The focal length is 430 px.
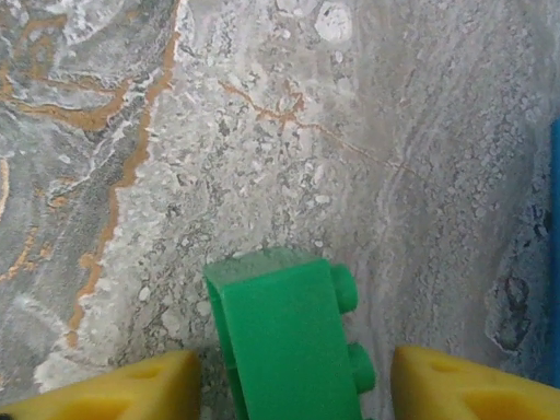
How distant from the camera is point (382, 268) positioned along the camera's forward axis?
110 mm

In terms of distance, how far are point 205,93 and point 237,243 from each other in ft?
0.116

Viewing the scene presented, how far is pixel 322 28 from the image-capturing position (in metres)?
0.106

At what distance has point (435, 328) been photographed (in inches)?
4.49

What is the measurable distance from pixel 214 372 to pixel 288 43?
0.263 ft

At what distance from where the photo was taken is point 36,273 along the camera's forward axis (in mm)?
89

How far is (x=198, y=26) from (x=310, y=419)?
0.085 meters

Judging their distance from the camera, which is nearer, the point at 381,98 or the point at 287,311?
the point at 287,311

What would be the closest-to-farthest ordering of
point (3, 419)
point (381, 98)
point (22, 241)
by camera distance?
point (3, 419), point (22, 241), point (381, 98)

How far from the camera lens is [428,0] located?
4.50 inches

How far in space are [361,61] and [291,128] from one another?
0.086 ft

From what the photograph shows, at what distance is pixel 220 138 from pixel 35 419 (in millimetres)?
64

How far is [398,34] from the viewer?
0.112m

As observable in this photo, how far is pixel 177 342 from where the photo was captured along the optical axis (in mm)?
97

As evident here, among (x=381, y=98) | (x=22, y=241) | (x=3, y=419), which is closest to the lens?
(x=3, y=419)

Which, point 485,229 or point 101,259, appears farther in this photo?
point 485,229

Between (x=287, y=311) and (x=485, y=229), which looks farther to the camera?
(x=485, y=229)

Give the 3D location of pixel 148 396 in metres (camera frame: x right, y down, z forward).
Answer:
(-0.022, 0.030, 0.070)

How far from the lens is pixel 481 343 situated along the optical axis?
118mm

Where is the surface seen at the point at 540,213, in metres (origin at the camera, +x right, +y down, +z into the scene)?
(0.077, 0.001, 0.124)

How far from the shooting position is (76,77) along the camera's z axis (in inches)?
3.61

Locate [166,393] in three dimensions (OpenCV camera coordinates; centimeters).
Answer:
(-1.9, 3.2, 7.4)
